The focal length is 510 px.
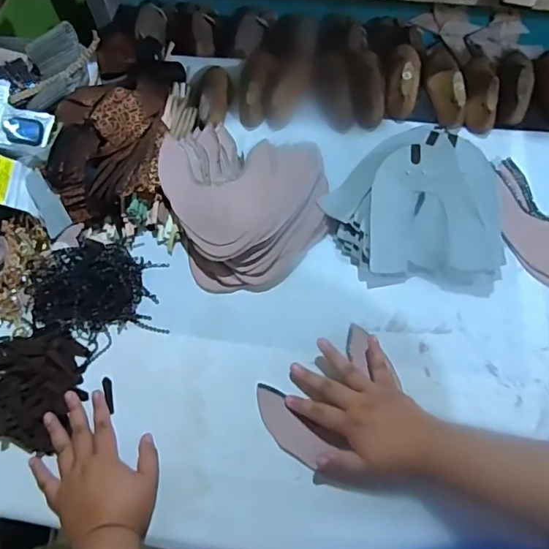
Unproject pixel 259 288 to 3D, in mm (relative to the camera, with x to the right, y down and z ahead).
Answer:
(-21, 16, 663)

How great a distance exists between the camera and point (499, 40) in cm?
101.2

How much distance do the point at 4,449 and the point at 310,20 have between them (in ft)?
3.07

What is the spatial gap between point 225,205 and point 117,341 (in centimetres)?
22.4

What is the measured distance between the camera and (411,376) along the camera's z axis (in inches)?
25.27

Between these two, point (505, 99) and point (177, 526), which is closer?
point (177, 526)

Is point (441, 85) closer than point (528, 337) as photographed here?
No

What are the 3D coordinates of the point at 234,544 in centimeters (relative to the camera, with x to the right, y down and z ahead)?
(-4.4, 27.8, 55.7)

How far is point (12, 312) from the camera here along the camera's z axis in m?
0.65

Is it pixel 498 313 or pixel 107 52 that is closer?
pixel 498 313

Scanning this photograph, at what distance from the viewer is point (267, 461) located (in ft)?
1.96

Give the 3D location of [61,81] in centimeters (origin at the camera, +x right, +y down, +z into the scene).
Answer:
(-32.1, -29.0, 71.2)

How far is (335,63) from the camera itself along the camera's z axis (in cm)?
74.7

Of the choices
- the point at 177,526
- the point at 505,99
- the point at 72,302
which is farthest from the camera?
the point at 505,99

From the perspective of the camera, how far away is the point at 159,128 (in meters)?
0.69

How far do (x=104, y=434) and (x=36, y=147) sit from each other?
416mm

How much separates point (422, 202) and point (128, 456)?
0.47m

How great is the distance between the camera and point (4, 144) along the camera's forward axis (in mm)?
689

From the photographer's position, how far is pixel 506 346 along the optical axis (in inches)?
25.94

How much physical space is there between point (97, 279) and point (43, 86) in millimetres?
325

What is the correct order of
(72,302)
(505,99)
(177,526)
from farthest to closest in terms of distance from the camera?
(505,99)
(72,302)
(177,526)

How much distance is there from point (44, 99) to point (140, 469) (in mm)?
535

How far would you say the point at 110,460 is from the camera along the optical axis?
56.6cm
